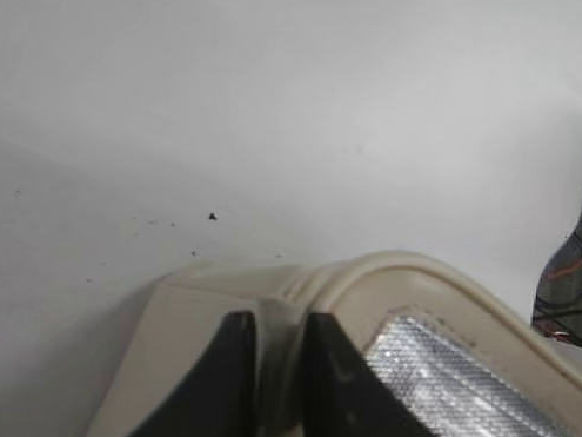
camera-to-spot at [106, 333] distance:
24.3 centimeters.
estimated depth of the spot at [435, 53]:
34.1 centimeters.
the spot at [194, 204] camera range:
26.7 centimeters.
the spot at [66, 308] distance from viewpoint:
23.8 centimeters.
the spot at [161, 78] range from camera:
26.8 centimeters.
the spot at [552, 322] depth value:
123.4 centimeters.
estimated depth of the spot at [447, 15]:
34.8 centimeters.
